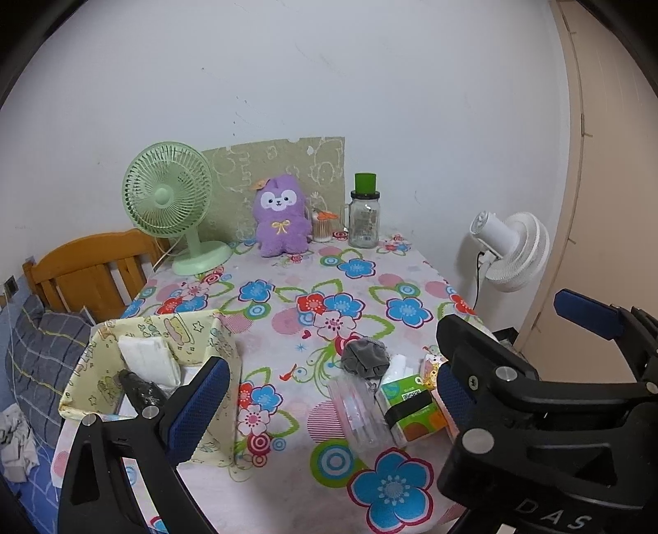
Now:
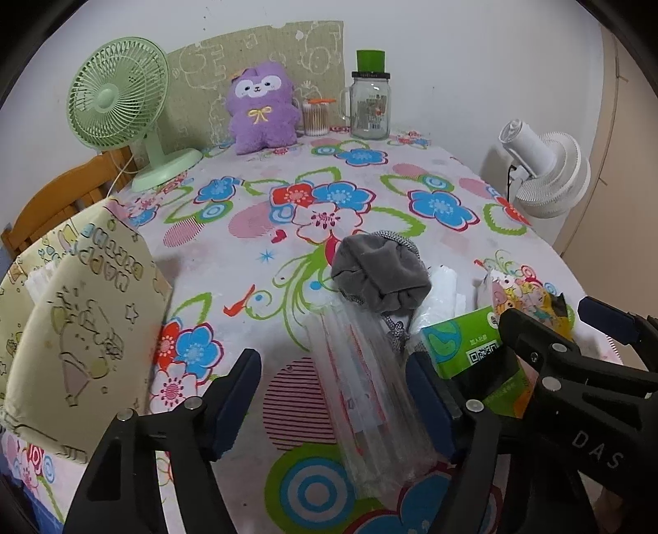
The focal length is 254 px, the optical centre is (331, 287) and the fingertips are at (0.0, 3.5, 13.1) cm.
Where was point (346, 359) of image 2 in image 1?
[348, 400]
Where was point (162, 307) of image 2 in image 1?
[239, 373]
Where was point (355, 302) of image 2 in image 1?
[352, 373]
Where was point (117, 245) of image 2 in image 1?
[225, 339]
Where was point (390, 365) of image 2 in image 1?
[368, 401]
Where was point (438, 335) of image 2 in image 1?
[388, 388]
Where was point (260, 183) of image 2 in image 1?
[286, 290]
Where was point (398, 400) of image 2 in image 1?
[371, 416]
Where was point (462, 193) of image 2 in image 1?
[425, 297]
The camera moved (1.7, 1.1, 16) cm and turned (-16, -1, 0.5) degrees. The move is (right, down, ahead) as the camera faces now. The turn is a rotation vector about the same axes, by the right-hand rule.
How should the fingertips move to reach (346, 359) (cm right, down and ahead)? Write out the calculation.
In image 1: (348, 400)
Lens distortion: too large to triangulate
Depth ≈ 13.5 cm
Right of the camera ≈ 0.8 cm
Down from the camera ≈ 4.0 cm
From the fingertips = (right, down, depth) − fingertips = (0.8, 4.0, 13.5) − (0.0, 3.5, 13.1) = (0.8, 0.5, 0.4) cm
If I closed now, would that point be between the fingertips? yes
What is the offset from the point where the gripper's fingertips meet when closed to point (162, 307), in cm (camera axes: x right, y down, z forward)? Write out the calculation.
In image 1: (239, 373)
Lens distortion: too large to triangulate
Depth ≈ 16.3 cm
Right of the camera ≈ -12.9 cm
Down from the camera ≈ 1.5 cm
From the fingertips = (right, down, depth) − fingertips = (-12.9, 1.5, 16.3) − (0.0, 3.5, 13.1) = (-12.9, -2.0, 3.2) cm
If I closed now, would that point be between the fingertips? no
